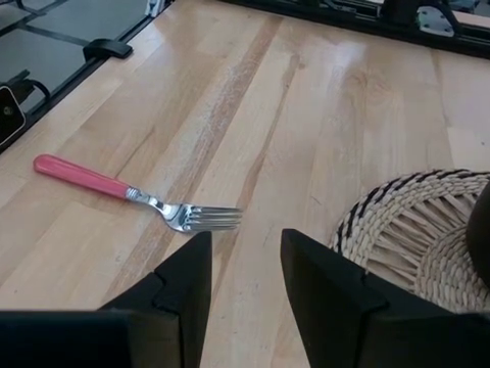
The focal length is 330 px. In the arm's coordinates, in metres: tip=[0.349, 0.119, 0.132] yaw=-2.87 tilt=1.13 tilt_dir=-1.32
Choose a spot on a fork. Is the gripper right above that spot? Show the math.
Fork: at (188, 218)
Spot straight below the gripper: (220, 364)
Gap right in the image ≈ -0.025 m
Gap up in the image ≈ 0.107 m
Image right, in the arm's axes = (cos(yaw), sin(yaw)) = (cos(-2.87), sin(-2.87)) = (-0.963, -0.268)
Image up, in the arm's axes = (-sin(yaw), cos(yaw)) = (0.268, -0.963)
Move = gap right × image right + gap up × image up = -0.025 × (-0.963, -0.268) + 0.107 × (0.268, -0.963) = (0.053, -0.096) m
Goal = tip + move = (0.349, 0.119) + (0.053, -0.096) = (0.402, 0.023) m
Distance to move = √(0.053² + (-0.096)²) = 0.110 m
Lined up (within 0.02 m)? 0.110 ≥ 0.02, so no
